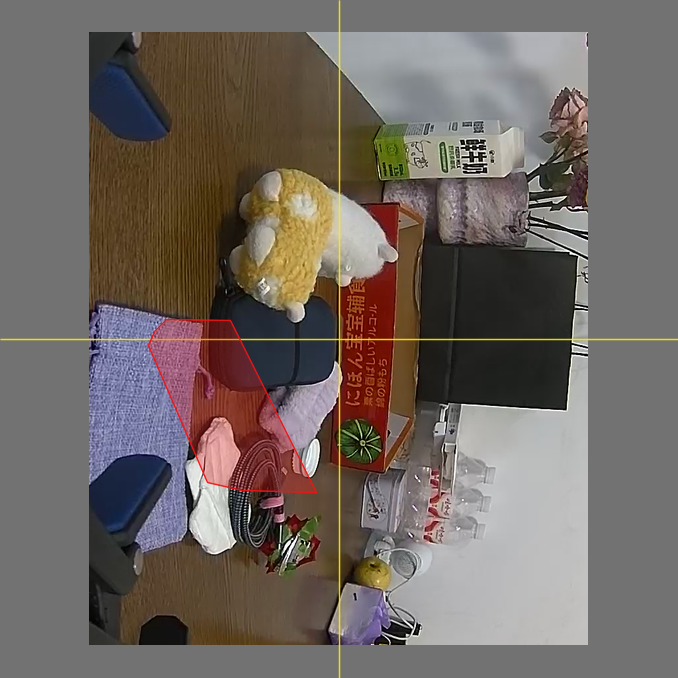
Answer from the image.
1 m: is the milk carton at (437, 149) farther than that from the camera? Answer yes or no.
no
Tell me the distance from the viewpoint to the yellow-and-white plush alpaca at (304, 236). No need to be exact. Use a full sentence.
The camera is separated from the yellow-and-white plush alpaca at (304, 236) by 0.31 m.
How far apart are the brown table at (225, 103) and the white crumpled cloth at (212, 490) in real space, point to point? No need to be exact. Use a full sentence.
From the brown table at (225, 103) to the white crumpled cloth at (212, 490) it is 0.27 m.
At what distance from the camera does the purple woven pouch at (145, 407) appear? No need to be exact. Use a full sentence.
The camera sees the purple woven pouch at (145, 407) at a depth of 0.25 m.
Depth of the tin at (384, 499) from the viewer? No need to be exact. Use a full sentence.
From where the picture was taken, the tin at (384, 499) is about 0.82 m away.
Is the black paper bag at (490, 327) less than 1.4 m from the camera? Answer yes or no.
yes
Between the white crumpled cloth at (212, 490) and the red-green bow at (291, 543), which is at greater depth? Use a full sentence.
Of the white crumpled cloth at (212, 490) and the red-green bow at (291, 543), the more distant from the viewpoint is the red-green bow.
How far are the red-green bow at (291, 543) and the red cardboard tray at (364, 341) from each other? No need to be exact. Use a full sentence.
As the crow flies, the red-green bow at (291, 543) to the red cardboard tray at (364, 341) is 0.25 m.
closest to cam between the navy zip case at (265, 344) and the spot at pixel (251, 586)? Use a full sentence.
In the comparison between the navy zip case at (265, 344) and the spot at pixel (251, 586), the closer to the camera is the navy zip case at (265, 344).
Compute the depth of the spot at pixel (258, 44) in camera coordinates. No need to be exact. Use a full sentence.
The depth of the spot at pixel (258, 44) is 0.34 m.
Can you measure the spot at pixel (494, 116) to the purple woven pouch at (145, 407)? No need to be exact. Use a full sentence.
The distance separating the spot at pixel (494, 116) and the purple woven pouch at (145, 407) is roughly 0.81 m.
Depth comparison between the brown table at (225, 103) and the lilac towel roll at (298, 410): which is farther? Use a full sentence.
Out of the brown table at (225, 103) and the lilac towel roll at (298, 410), the one further from the camera is the lilac towel roll.
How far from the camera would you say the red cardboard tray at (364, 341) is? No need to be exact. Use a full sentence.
Measured from the camera, the red cardboard tray at (364, 341) is 0.57 m away.
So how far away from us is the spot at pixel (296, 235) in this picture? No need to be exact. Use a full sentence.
Along the camera's viewing axis, the spot at pixel (296, 235) is 0.31 m out.
